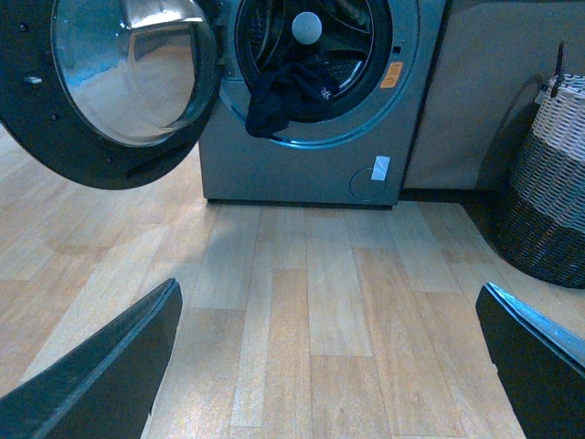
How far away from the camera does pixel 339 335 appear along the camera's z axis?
0.78 meters

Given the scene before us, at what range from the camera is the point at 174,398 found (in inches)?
25.18

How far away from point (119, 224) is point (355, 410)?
82.8 centimetres

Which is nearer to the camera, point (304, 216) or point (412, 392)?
point (412, 392)

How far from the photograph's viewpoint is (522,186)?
3.094 ft

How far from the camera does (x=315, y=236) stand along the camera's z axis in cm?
107.7

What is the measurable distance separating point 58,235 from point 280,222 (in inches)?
24.79

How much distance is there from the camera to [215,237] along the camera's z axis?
1054 mm

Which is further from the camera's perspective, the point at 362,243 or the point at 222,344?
the point at 362,243

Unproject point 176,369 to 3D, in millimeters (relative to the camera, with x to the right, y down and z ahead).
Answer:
(-219, 274, 690)

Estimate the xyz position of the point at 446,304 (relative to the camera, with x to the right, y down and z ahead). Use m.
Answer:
(0.374, 0.192, 0.879)

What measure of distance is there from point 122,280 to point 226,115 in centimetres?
49.3

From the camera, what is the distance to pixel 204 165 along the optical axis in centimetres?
105.7

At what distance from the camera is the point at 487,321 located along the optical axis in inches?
3.80

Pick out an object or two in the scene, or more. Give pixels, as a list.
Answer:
- open door (120, 87)

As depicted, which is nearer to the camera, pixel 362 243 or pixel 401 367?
pixel 401 367

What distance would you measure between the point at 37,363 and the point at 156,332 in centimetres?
77.4

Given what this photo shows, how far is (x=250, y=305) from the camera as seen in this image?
2.766 ft
